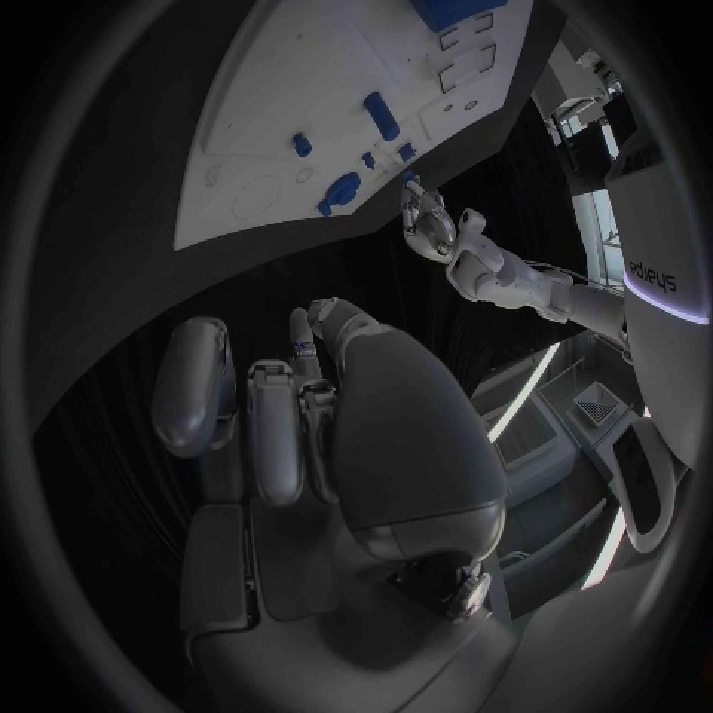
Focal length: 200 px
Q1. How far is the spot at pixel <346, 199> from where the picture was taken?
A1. 11 inches

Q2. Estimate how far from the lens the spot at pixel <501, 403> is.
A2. 99 inches

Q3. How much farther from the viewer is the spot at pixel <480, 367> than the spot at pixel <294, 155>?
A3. 54 inches

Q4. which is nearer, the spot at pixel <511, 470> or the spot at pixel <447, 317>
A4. the spot at pixel <447, 317>

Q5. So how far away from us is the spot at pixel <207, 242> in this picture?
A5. 8 inches

